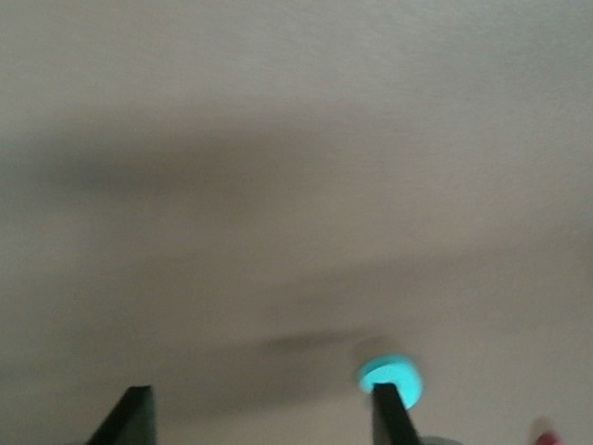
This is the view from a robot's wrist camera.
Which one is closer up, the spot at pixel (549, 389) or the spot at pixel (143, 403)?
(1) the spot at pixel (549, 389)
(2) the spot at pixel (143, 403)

(2) the spot at pixel (143, 403)

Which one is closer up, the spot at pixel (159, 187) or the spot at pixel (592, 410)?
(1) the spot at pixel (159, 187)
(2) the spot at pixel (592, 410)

(1) the spot at pixel (159, 187)

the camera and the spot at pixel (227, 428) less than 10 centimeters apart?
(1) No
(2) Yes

(1) No

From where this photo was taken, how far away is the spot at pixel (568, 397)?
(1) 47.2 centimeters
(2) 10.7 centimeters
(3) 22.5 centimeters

(3) 22.5 centimeters

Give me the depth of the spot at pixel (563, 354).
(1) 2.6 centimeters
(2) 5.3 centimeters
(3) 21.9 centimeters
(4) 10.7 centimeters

(3) 21.9 centimeters

